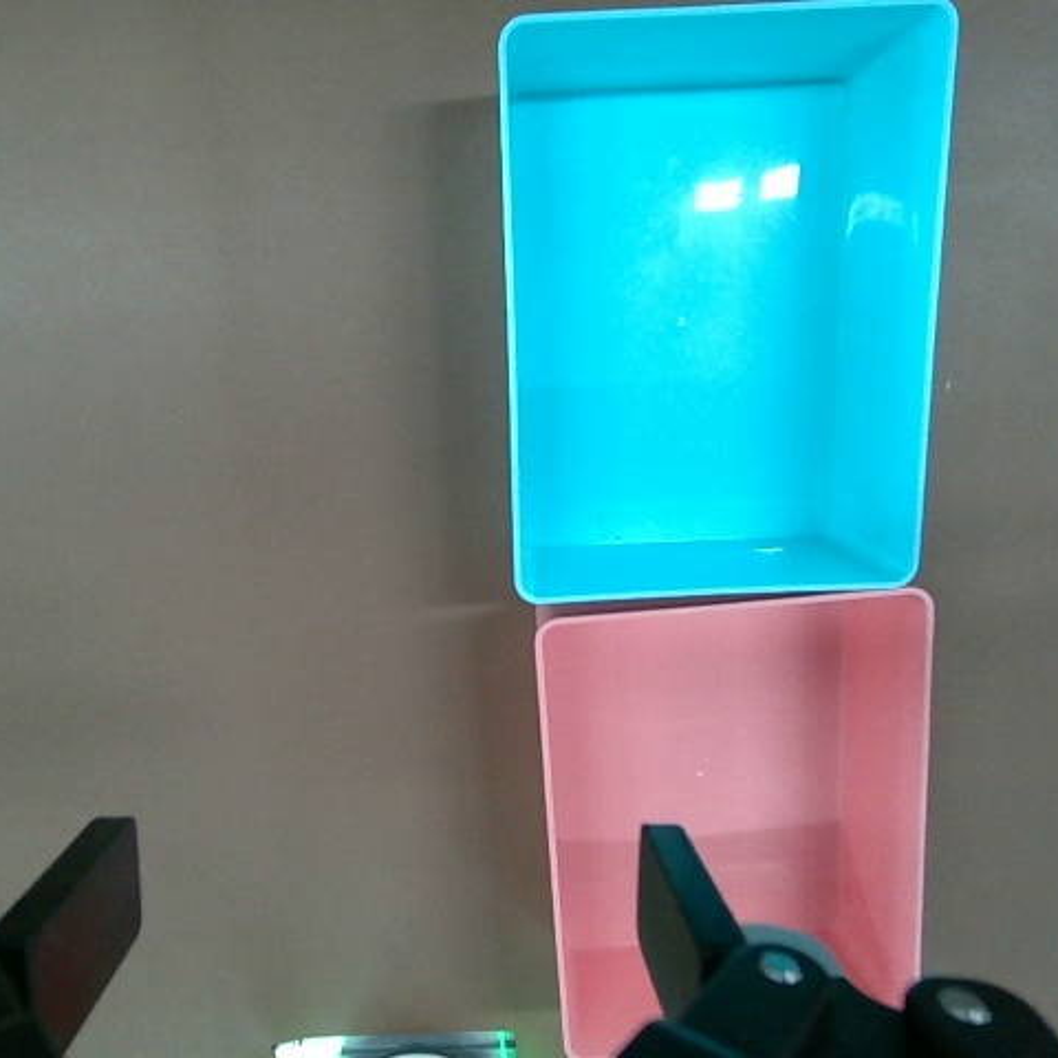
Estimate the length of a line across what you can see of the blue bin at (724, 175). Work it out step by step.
True span ≈ 25.2 cm
Edge pixels: (509, 307), (934, 294)
Span in the image = √((934 − 509)² + (307 − 294)²) = 425 px
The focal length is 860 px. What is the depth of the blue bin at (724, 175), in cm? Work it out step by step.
Distance = focal length × true span / span in the image = 860 × 25.2 / 425 = 51.0 cm
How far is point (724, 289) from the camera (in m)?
0.57
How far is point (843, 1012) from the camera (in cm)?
10.0
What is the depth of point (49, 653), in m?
0.62
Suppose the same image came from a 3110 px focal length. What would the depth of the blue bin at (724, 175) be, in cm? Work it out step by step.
Distance = focal length × true span / span in the image = 3110 × 25.2 / 425 = 184.4 cm
